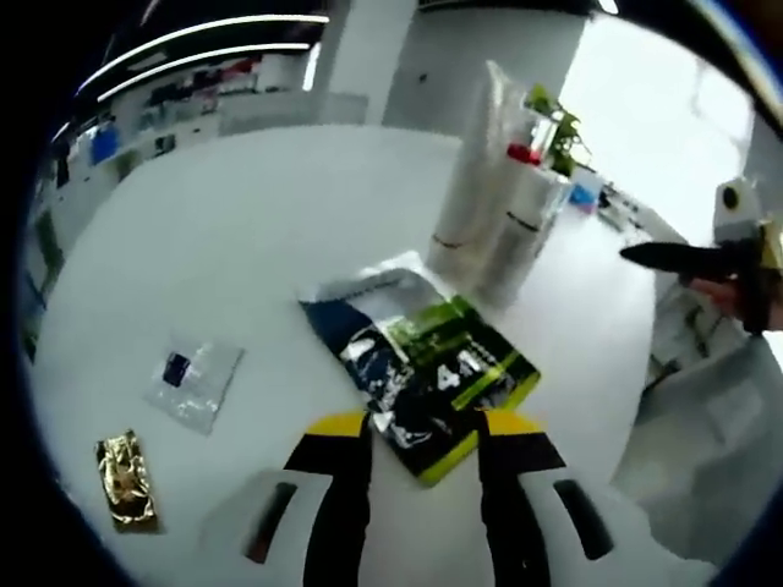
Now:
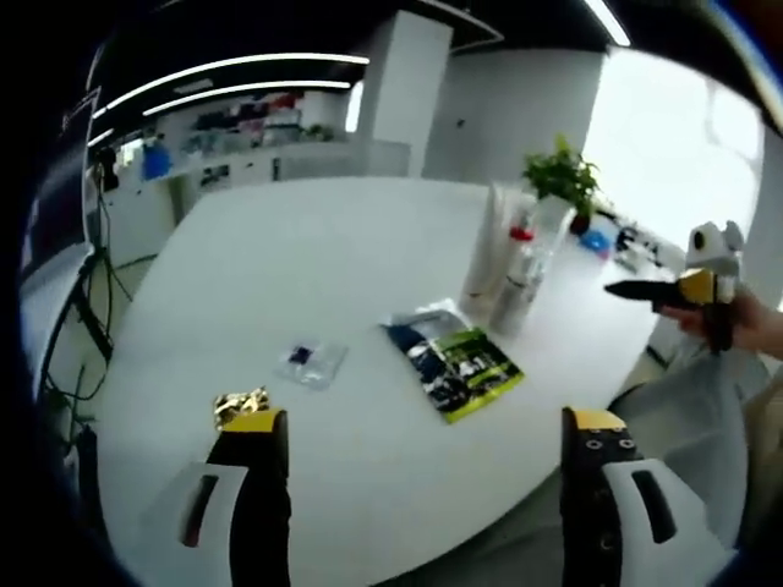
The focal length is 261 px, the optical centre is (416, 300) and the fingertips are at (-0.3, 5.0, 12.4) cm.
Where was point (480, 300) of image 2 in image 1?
[459, 253]
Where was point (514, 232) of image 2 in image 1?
[513, 152]
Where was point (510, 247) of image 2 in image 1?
[510, 172]
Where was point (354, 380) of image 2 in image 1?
[249, 412]
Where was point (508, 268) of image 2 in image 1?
[509, 202]
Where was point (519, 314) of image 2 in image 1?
[519, 275]
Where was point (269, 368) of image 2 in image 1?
[141, 391]
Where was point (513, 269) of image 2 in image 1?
[518, 203]
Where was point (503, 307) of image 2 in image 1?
[500, 263]
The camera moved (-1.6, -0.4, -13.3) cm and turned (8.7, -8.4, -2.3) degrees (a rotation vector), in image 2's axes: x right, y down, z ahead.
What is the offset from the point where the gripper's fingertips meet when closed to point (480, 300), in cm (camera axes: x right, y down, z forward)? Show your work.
In image 1: (459, 253)
Lens distortion: small
Without the rotation = (459, 253) rotated by (-8.7, 8.4, 2.3) degrees = (500, 295)
Shift in x = 500 - 480 = 20 px
Pixels from centre = 500 - 416 = 84 px
Depth = (focal length * move right - pixels from centre * move ahead) / shift = (261 * (-1.6) - 84 * (-13.3)) / 20 = (-417.6 - (-1117.2)) / 20 = 699.6 / 20 = 35.0 cm
Right of the camera ~ 8.8 cm
Down from the camera ~ -0.1 cm
Offset = (right, down, depth) - fingertips = (8.8, -0.1, 35.0) - (-0.3, 5.0, 12.4) = (9.1, -5.1, 22.6) cm
Between the fingers? no
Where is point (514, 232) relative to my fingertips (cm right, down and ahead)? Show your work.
In image 1: (513, 152)
Lens distortion: too large to triangulate
Depth ~ 31.4 cm
Right of the camera ~ 12.7 cm
Down from the camera ~ -8.8 cm
Offset = (right, down, depth) - fingertips = (12.7, -8.8, 31.4) - (-0.3, 5.0, 12.4) = (13.0, -13.8, 19.0) cm
Between the fingers? no
